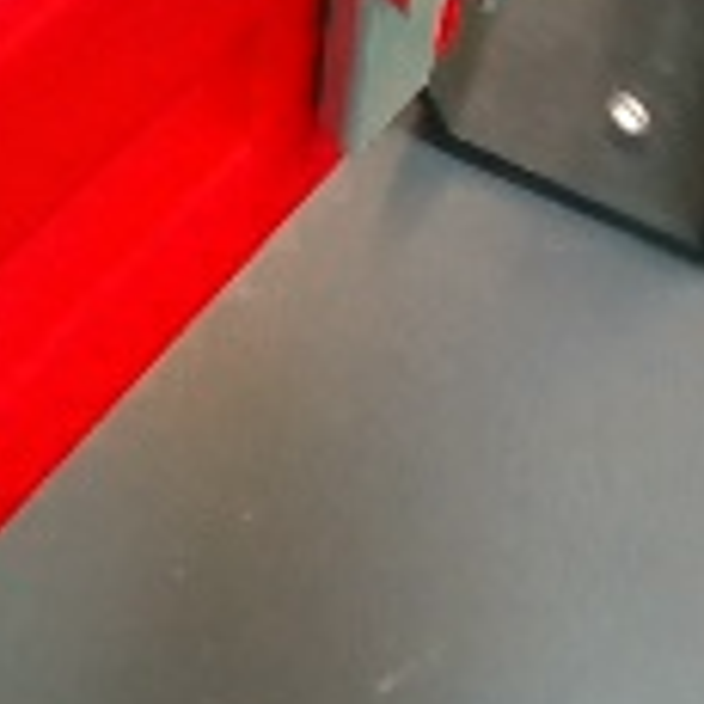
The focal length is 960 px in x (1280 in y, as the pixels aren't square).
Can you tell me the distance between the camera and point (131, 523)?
23.6cm

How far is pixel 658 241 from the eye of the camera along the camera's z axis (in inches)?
10.99

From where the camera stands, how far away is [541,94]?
291 mm

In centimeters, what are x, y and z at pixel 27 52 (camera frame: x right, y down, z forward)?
(-3.3, -2.3, 9.3)

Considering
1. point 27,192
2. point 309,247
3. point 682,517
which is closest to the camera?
point 27,192

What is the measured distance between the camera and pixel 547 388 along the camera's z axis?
0.261 meters

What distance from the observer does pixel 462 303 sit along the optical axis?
0.269 m

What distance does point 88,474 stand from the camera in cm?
24.0

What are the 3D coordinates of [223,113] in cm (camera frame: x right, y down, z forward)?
(-1.8, -2.6, 13.4)

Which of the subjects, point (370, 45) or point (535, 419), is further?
point (535, 419)

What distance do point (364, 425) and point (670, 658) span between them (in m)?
0.081

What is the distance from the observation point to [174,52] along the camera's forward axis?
0.113m

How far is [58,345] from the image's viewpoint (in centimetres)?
13.0

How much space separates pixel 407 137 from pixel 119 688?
14.4 cm

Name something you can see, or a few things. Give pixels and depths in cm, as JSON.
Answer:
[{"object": "red block", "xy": [70, 52], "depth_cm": 9.8}, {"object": "fixture", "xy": [651, 9], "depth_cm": 30.8}]

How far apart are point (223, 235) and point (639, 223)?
6.57 inches

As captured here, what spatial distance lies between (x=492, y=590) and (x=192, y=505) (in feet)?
0.241

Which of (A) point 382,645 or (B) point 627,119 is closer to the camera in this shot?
(A) point 382,645
